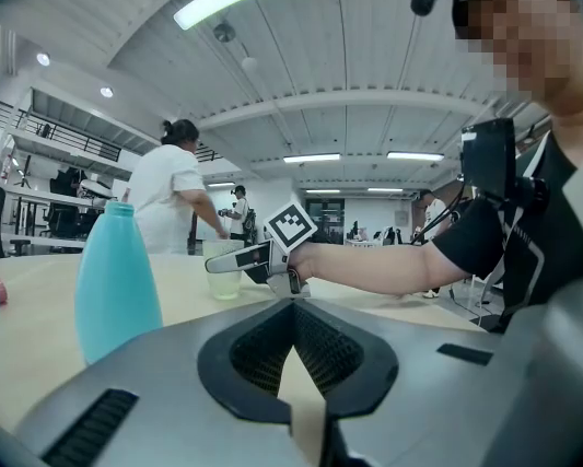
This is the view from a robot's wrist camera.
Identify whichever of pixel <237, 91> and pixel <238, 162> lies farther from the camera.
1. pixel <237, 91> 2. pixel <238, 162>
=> 2
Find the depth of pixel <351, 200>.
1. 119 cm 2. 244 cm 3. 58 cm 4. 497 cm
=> 4
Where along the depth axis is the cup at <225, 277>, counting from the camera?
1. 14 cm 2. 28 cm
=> 2
